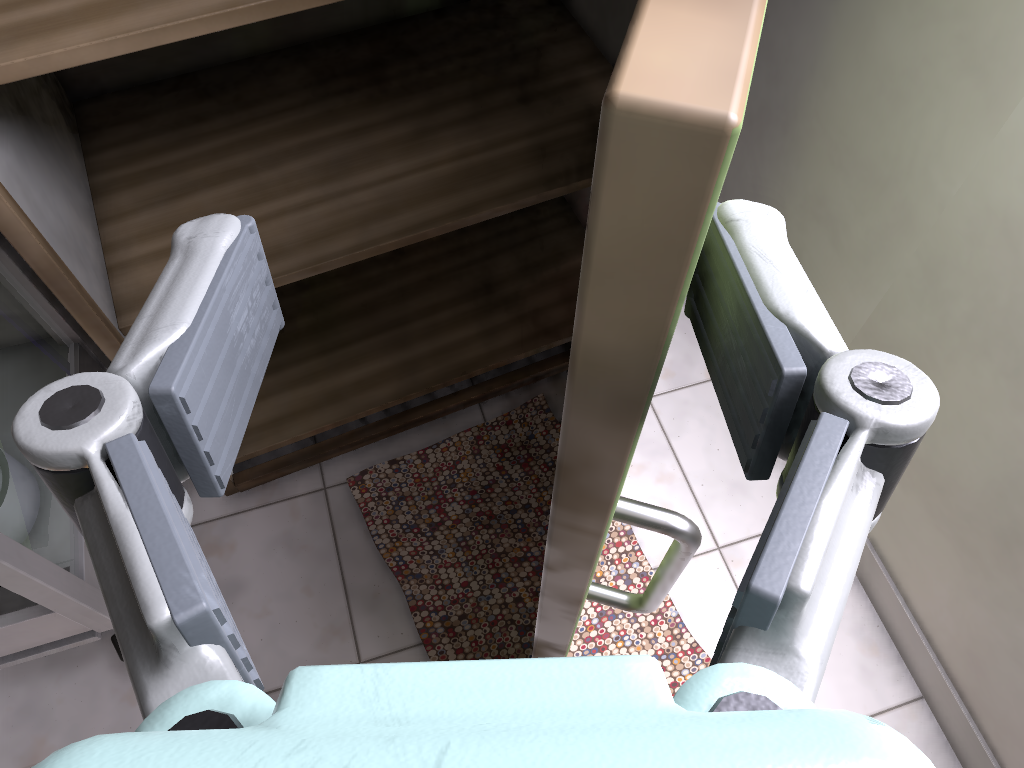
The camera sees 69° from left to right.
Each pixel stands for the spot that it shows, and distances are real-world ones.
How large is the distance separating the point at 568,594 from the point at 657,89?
0.20 metres

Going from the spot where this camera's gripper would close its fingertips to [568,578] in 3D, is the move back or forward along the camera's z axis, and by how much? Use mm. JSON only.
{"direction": "forward", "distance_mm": 101}

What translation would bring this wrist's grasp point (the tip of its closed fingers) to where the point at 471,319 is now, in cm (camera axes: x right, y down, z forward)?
(-7.0, -10.3, 126.3)

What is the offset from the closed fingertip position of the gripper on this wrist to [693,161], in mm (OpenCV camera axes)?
(26, -8, -48)

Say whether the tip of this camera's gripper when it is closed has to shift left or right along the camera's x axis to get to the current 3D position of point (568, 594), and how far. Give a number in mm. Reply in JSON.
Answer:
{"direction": "right", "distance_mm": 24}

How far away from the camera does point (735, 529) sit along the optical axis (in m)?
1.25

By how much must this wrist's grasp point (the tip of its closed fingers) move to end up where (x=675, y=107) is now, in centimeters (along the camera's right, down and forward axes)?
(2.3, -1.3, -5.2)

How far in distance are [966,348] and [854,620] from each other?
516 millimetres

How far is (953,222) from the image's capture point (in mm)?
838

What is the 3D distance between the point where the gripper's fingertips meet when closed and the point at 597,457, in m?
0.05

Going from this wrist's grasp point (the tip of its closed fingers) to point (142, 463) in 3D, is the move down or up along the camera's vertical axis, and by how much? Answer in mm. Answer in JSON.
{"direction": "down", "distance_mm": 27}

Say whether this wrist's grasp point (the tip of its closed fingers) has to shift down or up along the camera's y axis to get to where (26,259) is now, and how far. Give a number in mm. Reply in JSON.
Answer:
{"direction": "up", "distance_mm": 106}

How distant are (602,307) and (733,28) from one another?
0.04 metres

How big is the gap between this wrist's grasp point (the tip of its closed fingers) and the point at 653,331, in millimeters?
34

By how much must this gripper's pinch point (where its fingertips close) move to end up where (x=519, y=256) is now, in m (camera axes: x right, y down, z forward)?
(0.020, -0.233, 1.341)

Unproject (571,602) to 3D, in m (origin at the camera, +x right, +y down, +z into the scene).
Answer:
(0.020, 0.075, 0.258)

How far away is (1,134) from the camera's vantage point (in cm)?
75.2

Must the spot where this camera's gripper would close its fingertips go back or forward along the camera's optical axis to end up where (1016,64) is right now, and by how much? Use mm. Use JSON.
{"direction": "forward", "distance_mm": 578}

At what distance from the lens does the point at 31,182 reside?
790 mm

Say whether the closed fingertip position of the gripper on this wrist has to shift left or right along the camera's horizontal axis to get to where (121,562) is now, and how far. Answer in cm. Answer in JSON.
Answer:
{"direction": "left", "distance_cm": 4.0}
